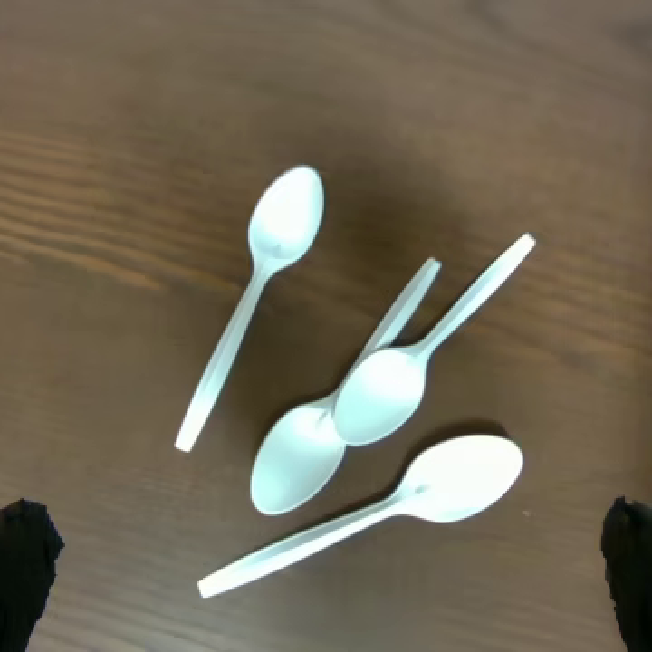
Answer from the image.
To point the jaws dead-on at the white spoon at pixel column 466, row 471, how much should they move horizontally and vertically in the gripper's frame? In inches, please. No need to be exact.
The sideways and vertical offset from the gripper's axis to the white spoon at pixel column 466, row 471 is 3 in to the right and 5 in down.
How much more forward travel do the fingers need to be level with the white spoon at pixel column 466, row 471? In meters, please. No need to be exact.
The approach-axis offset between the TCP and the white spoon at pixel column 466, row 471 is 0.16 m.
